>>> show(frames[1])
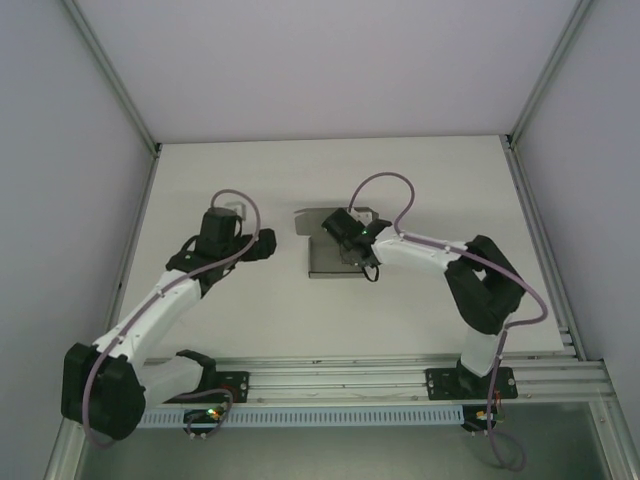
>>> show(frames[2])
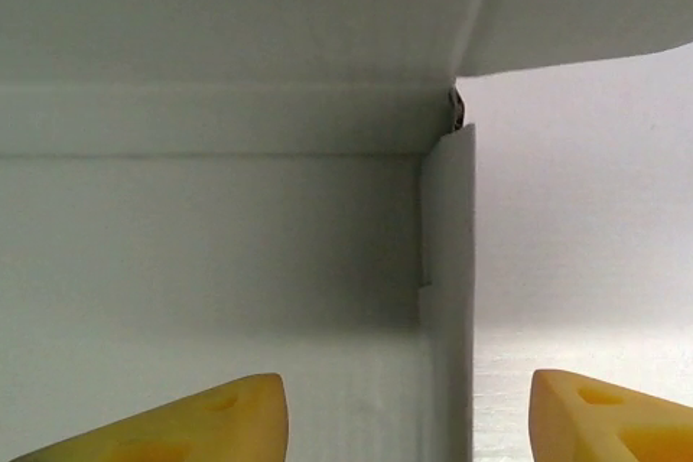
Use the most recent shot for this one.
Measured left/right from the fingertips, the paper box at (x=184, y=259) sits 5.5 cm left.
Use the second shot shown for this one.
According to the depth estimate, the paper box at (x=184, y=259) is 13.9 cm from the camera.
